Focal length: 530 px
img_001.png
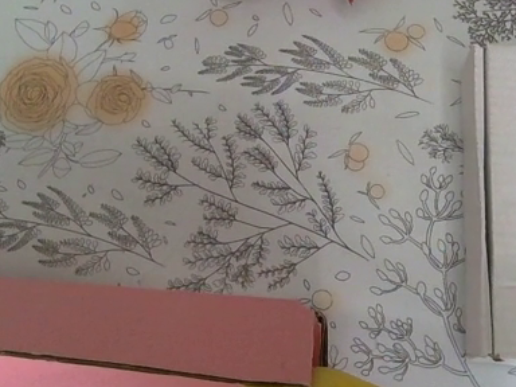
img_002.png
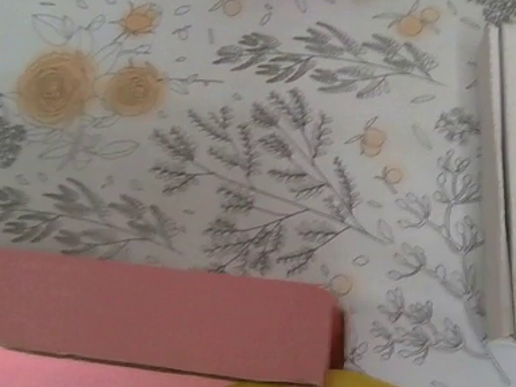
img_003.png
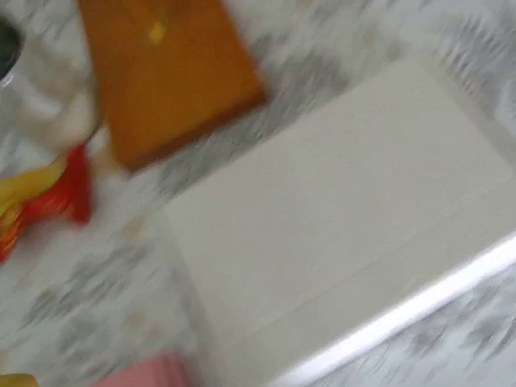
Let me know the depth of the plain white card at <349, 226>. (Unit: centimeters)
About 28 centimeters.
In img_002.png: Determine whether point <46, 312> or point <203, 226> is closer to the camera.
Point <46, 312>.
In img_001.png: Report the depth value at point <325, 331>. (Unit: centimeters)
About 22 centimeters.
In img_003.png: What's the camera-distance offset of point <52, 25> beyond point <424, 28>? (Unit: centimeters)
About 15 centimeters.
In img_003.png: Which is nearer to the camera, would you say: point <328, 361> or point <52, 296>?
Point <328, 361>.
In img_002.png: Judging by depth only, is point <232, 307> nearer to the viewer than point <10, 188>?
Yes.
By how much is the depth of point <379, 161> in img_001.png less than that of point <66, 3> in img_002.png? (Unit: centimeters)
4 centimeters.
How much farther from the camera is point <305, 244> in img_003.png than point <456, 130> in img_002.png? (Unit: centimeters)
5 centimeters.
